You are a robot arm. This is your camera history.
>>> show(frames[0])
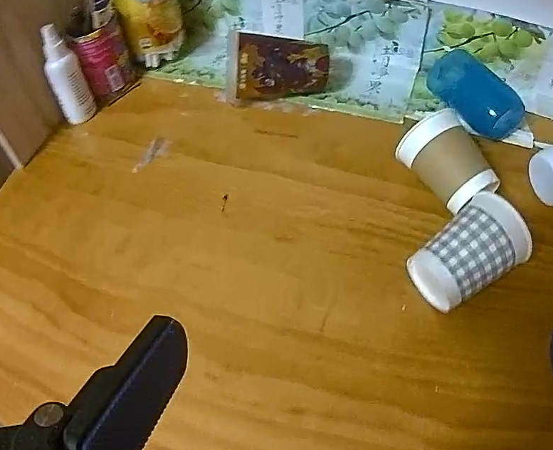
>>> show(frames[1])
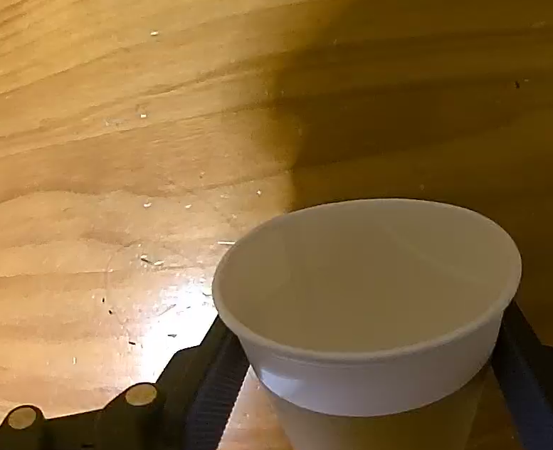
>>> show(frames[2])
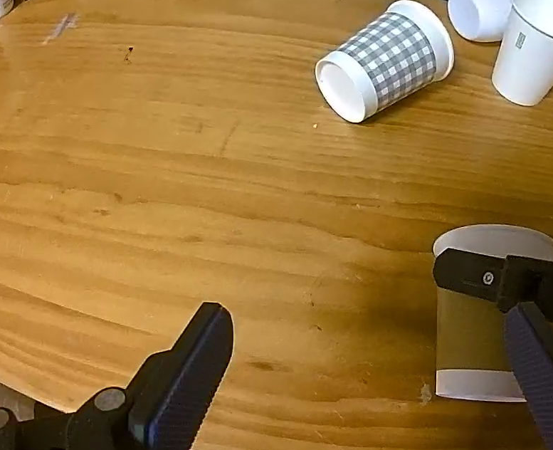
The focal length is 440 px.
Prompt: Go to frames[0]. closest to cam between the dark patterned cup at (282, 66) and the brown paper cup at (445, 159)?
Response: The brown paper cup.

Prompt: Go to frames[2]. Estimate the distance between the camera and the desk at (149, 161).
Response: About 30 cm.

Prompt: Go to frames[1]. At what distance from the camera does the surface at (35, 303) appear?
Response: About 17 cm.

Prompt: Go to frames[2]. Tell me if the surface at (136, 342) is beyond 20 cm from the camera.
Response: Yes.

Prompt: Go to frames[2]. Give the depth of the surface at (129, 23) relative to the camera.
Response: About 39 cm.

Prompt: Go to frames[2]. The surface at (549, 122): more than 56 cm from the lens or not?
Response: No.

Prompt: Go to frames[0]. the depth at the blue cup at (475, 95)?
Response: About 41 cm.

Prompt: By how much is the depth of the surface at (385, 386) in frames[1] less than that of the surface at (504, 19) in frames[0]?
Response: 33 cm.

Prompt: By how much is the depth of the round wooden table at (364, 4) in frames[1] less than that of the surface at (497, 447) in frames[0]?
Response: 16 cm.

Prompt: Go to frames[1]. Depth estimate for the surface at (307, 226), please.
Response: About 12 cm.

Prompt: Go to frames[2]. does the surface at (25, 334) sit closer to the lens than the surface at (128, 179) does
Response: Yes.

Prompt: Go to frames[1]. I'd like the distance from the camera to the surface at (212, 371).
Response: About 9 cm.

